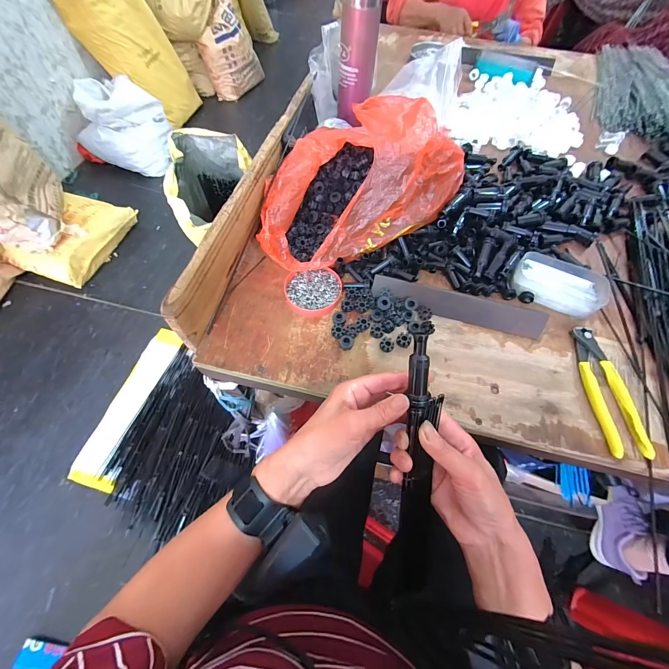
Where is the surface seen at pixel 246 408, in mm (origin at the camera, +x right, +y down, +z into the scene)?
(-156, 131, 530)

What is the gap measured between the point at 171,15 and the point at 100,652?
108.60 inches

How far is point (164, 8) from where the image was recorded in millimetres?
1753

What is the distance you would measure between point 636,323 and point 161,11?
2715 millimetres

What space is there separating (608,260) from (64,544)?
1591 millimetres

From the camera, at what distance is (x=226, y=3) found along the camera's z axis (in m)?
1.903

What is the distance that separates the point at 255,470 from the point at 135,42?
2415 mm

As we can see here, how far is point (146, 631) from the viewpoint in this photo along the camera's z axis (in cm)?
22.8

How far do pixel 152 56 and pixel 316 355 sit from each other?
2328mm

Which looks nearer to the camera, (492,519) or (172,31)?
(492,519)

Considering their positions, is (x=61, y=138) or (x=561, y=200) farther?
(x=61, y=138)

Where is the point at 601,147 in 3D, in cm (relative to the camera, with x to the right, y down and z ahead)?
(60.4, -42.4, 67.3)

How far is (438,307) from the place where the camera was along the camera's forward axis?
43.5 cm

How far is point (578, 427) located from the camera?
36.1 cm

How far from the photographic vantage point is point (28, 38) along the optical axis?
1.363 meters

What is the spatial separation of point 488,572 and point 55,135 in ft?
7.937

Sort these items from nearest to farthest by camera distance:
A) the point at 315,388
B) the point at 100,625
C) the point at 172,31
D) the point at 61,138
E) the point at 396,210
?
the point at 100,625, the point at 315,388, the point at 396,210, the point at 61,138, the point at 172,31

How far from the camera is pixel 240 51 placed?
2.084 metres

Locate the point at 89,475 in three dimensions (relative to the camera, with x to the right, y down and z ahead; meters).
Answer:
(-0.831, 0.480, 1.010)

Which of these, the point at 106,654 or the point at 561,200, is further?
the point at 561,200

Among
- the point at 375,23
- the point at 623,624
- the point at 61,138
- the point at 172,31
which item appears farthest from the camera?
the point at 172,31

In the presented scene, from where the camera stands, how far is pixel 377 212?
0.411 metres

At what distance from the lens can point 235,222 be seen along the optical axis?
0.412 m
